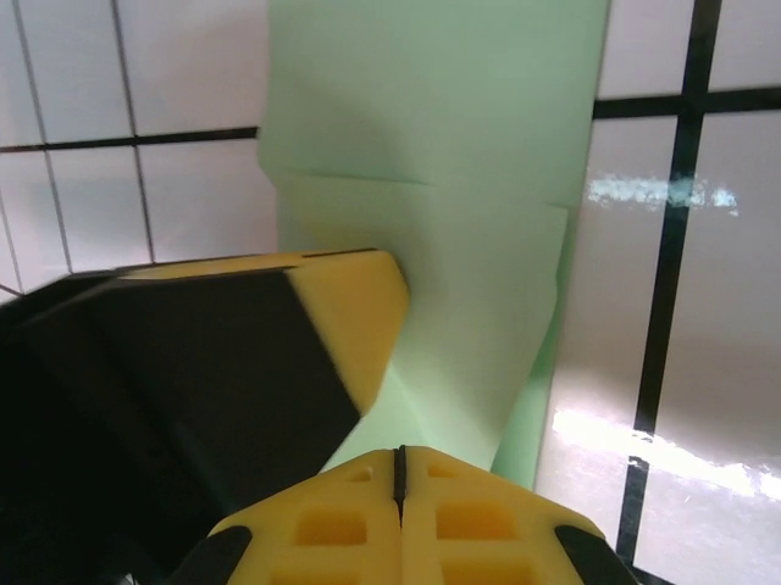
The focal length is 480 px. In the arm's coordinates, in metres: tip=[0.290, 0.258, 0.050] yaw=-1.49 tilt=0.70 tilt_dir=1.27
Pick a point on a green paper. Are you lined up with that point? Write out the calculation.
Green paper: pixel (478, 262)
Where the gripper would land if lowered straight down: (492, 405)
Offset right in the image: about -0.004 m
Offset up in the image: about 0.037 m
Image right, in the arm's axes = (cos(yaw), sin(yaw)) = (cos(-1.49), sin(-1.49)) = (0.081, -0.997)
Image up, in the arm's axes = (-sin(yaw), cos(yaw)) = (0.997, 0.081)
Move = offset right * image right + offset up * image up = -0.004 * (0.081, -0.997) + 0.037 * (0.997, 0.081) = (0.037, 0.007) m
Target = tip + move = (0.290, 0.258) + (0.037, 0.007) = (0.327, 0.265) m
Length of the move = sqrt(0.037^2 + 0.007^2) = 0.038 m
Lined up (within 0.02 m)? 0.038 >= 0.02, so no
